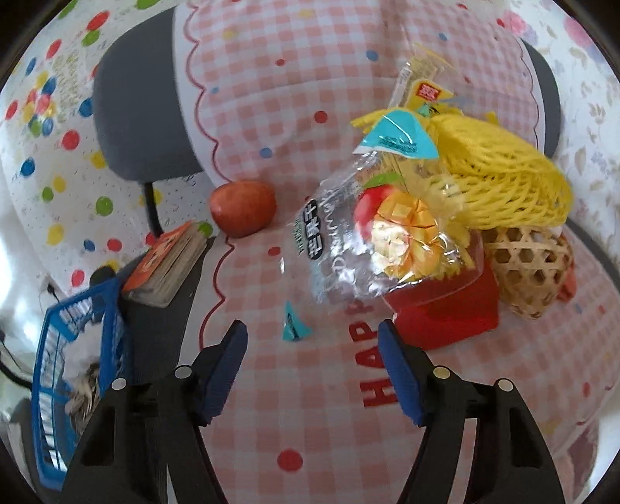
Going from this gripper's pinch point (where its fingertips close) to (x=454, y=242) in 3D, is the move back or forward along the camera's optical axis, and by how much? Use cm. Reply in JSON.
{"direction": "back", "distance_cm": 3.2}

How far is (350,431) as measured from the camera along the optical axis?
118 mm

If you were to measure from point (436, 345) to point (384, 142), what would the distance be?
128 millimetres

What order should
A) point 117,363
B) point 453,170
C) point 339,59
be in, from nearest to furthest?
point 453,170 < point 117,363 < point 339,59

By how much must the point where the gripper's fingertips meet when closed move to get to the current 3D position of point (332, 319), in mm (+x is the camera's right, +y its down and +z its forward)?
(16, 7, 50)

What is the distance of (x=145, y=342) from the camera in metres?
0.176

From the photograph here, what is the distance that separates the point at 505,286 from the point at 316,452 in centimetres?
16.6

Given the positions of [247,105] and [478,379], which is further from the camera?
[247,105]

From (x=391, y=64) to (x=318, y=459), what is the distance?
1.212 feet

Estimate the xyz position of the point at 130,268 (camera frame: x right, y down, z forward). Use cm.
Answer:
(-23.6, 0.5, 24.5)

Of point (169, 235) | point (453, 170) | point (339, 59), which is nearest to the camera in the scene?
point (453, 170)

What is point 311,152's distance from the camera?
10.43 inches

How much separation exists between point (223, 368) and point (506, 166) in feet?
0.597

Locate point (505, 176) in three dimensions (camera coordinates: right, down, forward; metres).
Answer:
(0.118, -0.053, 0.103)

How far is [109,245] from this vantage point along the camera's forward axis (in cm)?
40.5

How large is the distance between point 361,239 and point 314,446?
125 mm

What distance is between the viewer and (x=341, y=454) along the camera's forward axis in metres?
0.108

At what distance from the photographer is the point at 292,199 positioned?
31.5 centimetres

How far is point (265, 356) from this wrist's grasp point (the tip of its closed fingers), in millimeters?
58

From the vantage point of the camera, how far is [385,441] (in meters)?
0.109

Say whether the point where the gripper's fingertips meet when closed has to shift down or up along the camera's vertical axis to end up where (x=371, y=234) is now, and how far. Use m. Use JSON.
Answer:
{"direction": "up", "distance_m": 0.050}

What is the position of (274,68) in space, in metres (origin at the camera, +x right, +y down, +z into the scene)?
(-0.041, -0.213, 0.194)

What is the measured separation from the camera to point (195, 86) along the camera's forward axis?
0.642ft

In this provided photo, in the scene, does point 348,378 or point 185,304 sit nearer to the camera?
point 348,378

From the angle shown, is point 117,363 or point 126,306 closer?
point 117,363

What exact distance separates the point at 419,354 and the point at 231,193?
25.0 cm

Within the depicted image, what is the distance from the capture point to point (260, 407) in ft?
0.444
